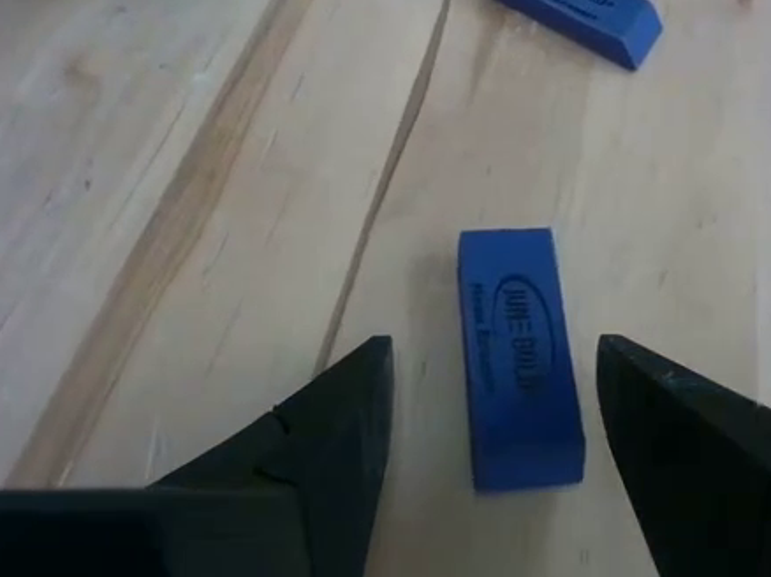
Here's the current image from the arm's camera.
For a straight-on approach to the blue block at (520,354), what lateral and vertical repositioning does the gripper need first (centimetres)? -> Right by 0.2 centimetres, up by 0.4 centimetres.
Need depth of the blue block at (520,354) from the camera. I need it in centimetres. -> ~10.6 centimetres.
